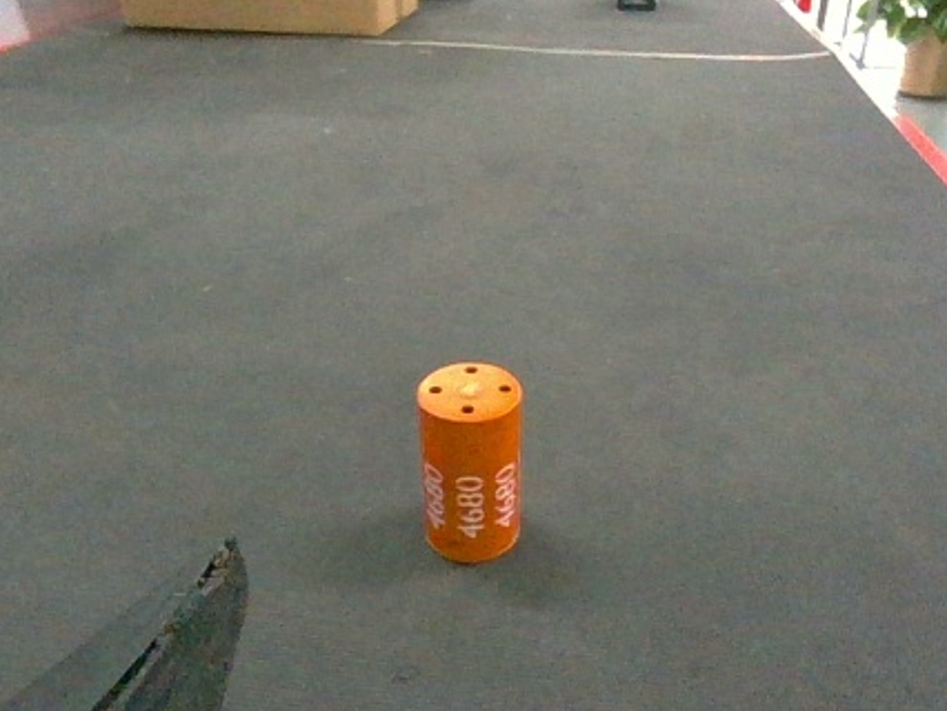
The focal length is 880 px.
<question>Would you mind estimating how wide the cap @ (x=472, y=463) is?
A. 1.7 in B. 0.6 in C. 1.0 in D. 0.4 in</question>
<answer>A</answer>
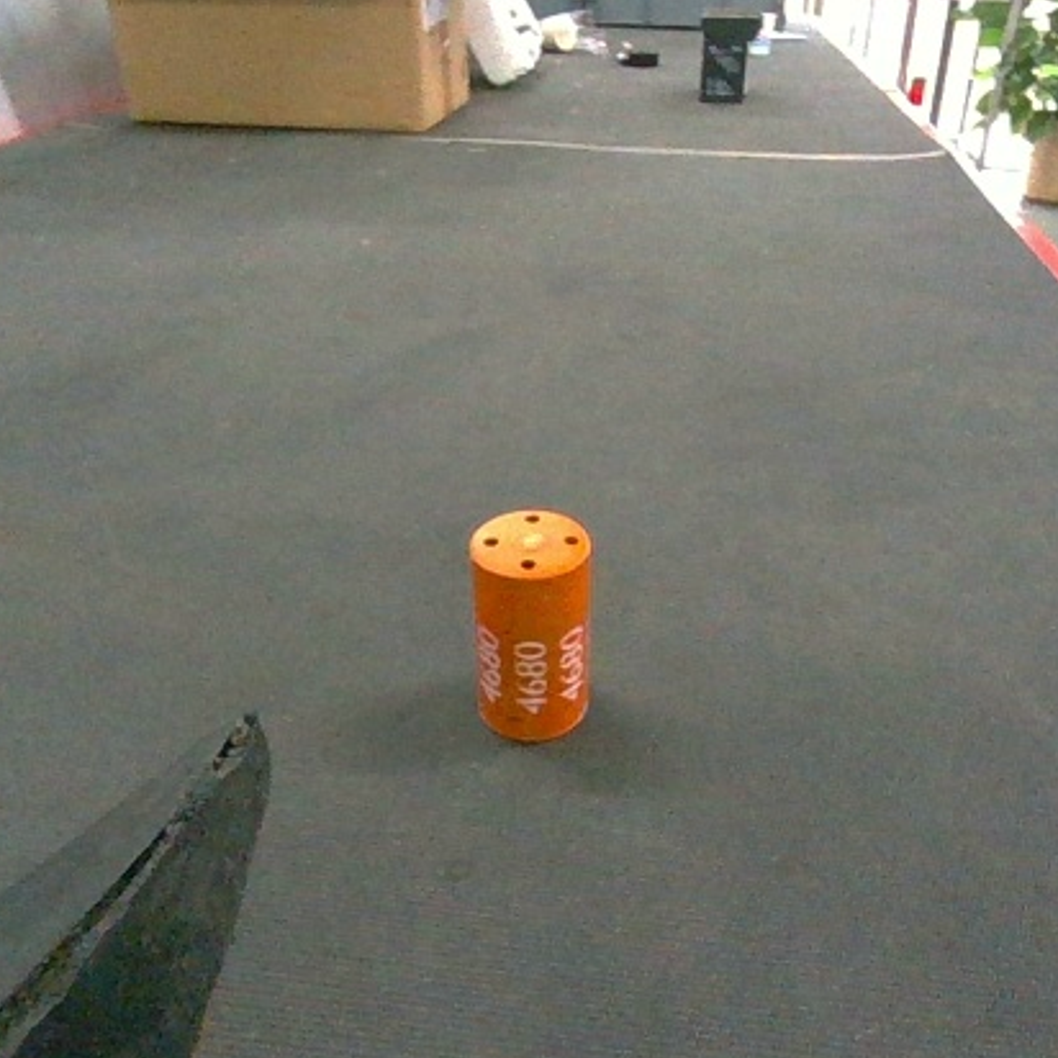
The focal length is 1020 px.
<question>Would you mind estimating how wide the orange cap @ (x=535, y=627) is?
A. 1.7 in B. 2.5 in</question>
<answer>A</answer>
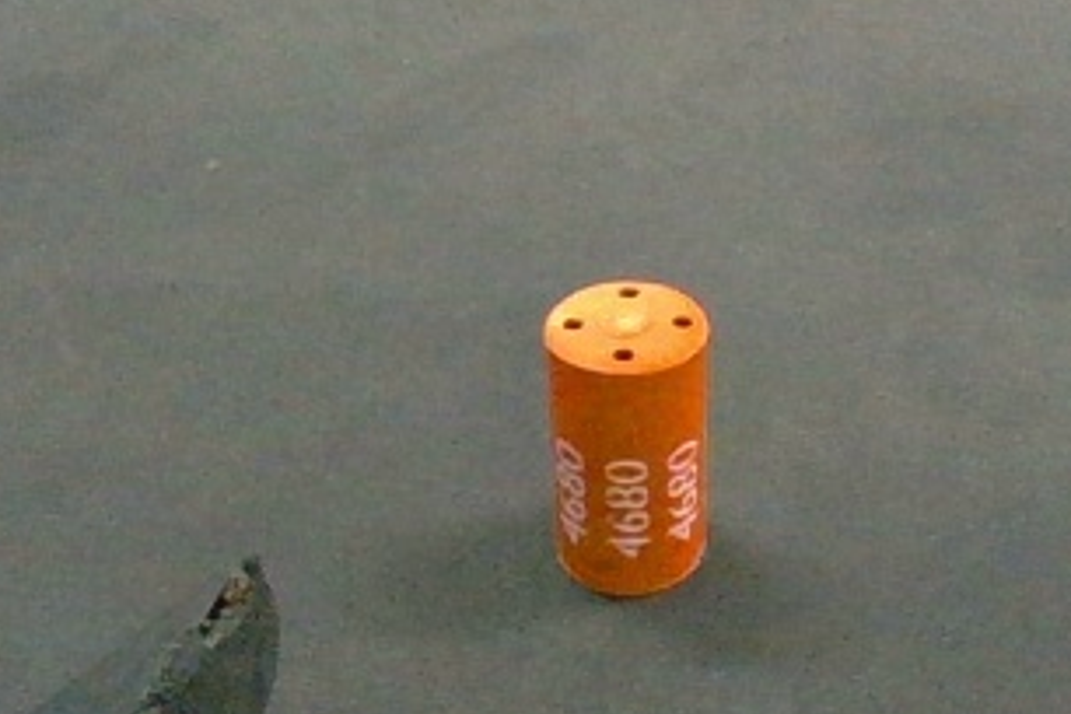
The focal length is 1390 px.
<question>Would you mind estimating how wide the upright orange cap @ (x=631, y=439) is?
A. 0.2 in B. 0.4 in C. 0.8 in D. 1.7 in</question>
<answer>D</answer>
